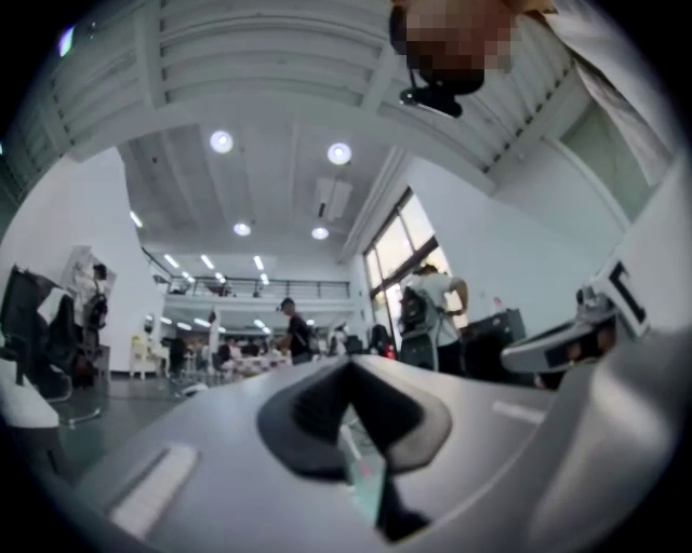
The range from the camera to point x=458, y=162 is 4.6 ft.
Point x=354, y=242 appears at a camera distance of 20.2 ft.
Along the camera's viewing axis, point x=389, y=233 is 15.8 ft out.
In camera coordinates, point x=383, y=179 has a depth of 12.5 ft.
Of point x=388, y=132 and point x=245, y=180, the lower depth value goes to point x=388, y=132.
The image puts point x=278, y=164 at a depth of 13.8 ft.
